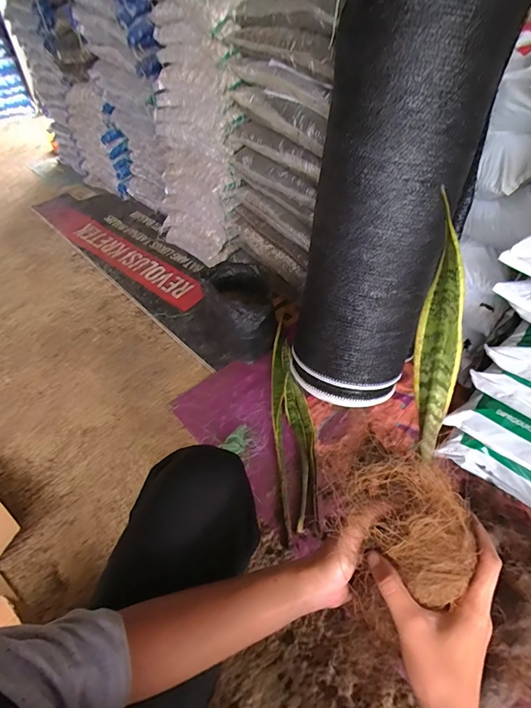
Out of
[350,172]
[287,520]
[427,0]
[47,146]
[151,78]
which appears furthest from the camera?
[47,146]

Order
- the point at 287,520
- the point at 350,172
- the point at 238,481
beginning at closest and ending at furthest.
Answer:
the point at 238,481
the point at 350,172
the point at 287,520

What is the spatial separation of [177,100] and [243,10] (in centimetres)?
30.5

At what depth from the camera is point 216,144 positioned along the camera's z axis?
3.262 ft

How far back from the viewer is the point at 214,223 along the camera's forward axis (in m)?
1.15

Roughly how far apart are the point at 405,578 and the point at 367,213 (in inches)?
21.43

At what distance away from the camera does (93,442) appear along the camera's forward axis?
877 mm

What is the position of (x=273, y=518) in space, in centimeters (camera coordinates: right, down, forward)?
(1.7, 32.7, 74.9)

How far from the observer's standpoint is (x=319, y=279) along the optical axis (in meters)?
0.77

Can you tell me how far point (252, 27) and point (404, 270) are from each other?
0.63 metres

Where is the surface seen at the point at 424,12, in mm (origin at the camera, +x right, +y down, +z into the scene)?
(215, -461, 509)

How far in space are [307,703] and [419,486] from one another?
0.50 metres

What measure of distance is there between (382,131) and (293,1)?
36.4 cm

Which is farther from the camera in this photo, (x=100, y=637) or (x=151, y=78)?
(x=151, y=78)

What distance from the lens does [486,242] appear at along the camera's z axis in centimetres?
79.1

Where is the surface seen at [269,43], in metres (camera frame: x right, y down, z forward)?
(0.008, -0.636, 0.773)

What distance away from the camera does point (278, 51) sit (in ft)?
2.51

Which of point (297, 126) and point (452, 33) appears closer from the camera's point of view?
point (452, 33)

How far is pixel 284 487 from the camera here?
785mm

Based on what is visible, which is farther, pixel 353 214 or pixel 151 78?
pixel 151 78

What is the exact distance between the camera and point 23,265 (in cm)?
131.4

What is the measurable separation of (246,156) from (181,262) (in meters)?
0.45

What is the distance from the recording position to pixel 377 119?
0.58 m
